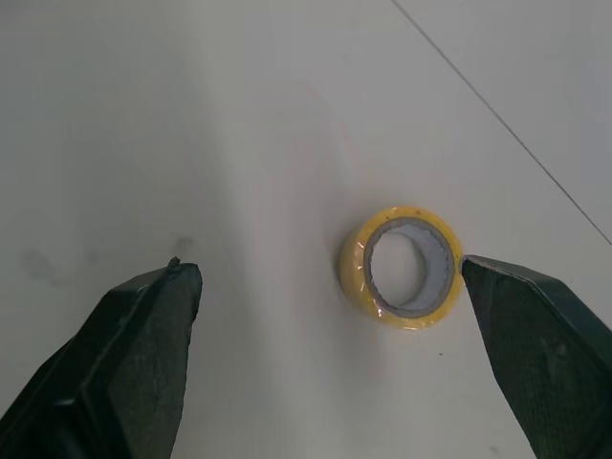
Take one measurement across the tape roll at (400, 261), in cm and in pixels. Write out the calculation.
Real size ~ 4.1 cm
Edge pixels: (400, 207), (400, 326)
Size in pixels = 326 - 207 = 119 px
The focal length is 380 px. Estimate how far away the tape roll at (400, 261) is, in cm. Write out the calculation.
Distance from the camera = focal length * real size / size in pixels = 380 * 4.1 / 119 = 13.1 cm
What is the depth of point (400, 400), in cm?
13.0
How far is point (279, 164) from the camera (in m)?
0.139
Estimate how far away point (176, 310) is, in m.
0.081
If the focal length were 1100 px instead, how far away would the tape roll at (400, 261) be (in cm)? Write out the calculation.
Distance from the camera = focal length * real size / size in pixels = 1100 * 4.1 / 119 = 37.9 cm
